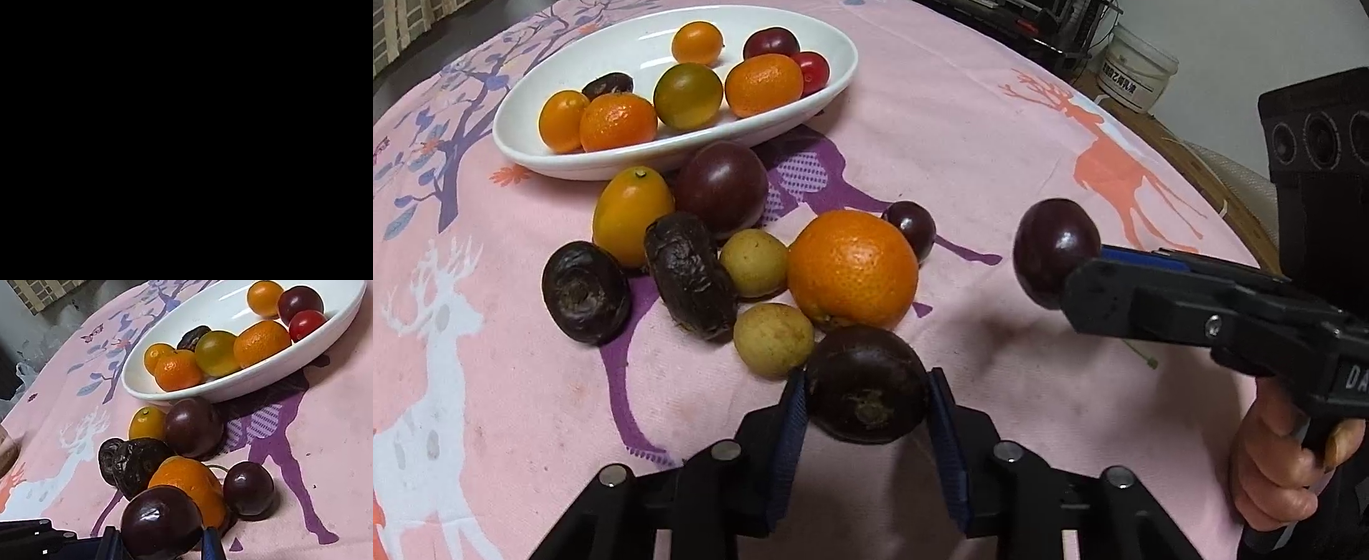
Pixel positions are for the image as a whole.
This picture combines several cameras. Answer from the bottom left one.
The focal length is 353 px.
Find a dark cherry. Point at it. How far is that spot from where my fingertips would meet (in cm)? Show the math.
Where the fingertips would meet: at (164, 545), depth ≈ 12.9 cm
Dark cherry: at (160, 526), depth ≈ 11.5 cm
Forward = object depth - fingertip depth = 11.5 - 12.9 = -1.4 cm
Right of the fingertips ≈ -0.2 cm
Down from the fingertips ≈ -1.1 cm
Distance = √(forward² + right² + down²) = √((-1.4)² + (-0.2)² + (-1.1)²) = 1.8 cm
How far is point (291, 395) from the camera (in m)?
0.230
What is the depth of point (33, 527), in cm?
21.4
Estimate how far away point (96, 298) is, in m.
1.365
